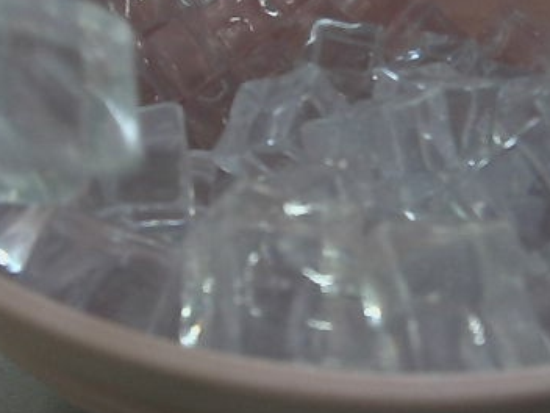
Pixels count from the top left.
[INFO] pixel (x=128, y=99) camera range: 4.9 inches.
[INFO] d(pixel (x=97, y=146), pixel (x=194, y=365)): 2.0 inches.
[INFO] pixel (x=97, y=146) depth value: 4.8 inches.
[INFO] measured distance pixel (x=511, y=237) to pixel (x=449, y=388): 2.1 inches.
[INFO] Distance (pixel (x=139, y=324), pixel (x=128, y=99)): 1.5 inches.
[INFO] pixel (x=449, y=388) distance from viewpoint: 3.4 inches.
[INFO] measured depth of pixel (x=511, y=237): 5.2 inches.
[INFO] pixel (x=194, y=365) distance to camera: 3.4 inches.
